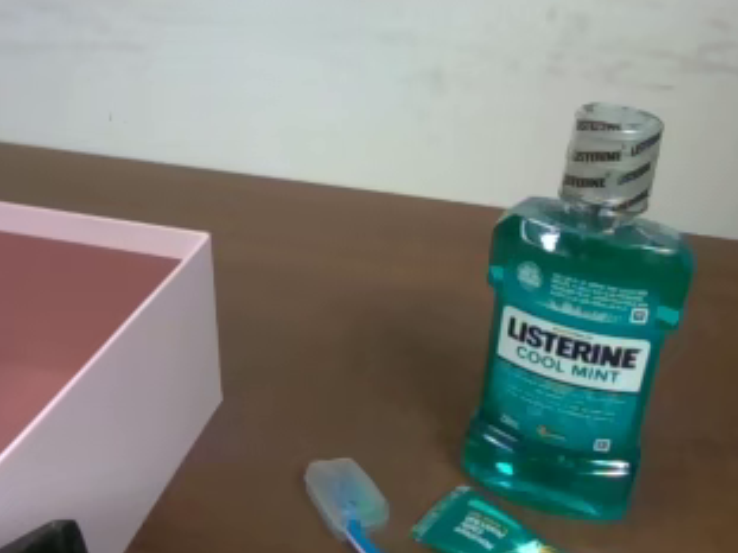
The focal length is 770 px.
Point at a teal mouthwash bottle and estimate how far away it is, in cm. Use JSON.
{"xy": [589, 262], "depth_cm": 27.7}
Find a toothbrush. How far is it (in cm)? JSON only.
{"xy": [340, 487], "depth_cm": 32.8}
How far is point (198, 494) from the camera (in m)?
0.33
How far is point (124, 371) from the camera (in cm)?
27.9
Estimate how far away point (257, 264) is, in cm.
51.1
